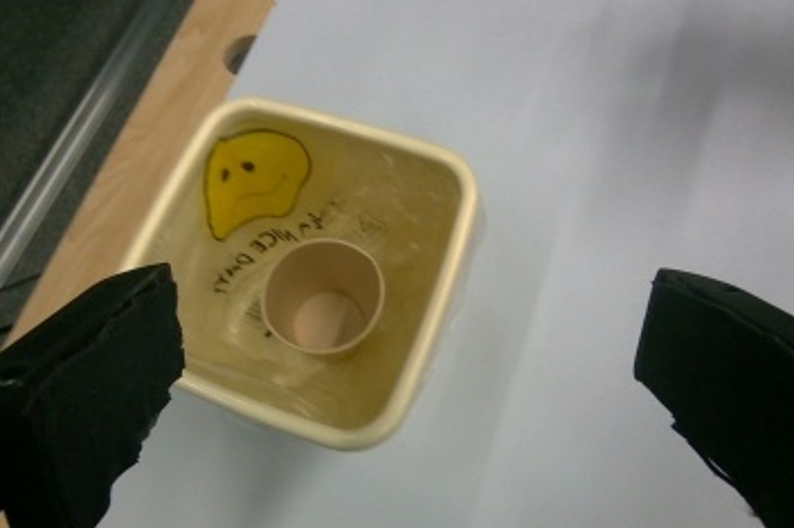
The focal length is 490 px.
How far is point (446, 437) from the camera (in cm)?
34.8
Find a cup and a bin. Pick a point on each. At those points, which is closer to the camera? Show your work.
Cup: pixel (322, 299), depth ≈ 37.8 cm
Bin: pixel (448, 203), depth ≈ 26.5 cm
Depths: 26.5 < 37.8
Closer to the camera: bin
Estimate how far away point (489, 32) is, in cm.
44.6
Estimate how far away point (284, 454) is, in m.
0.355
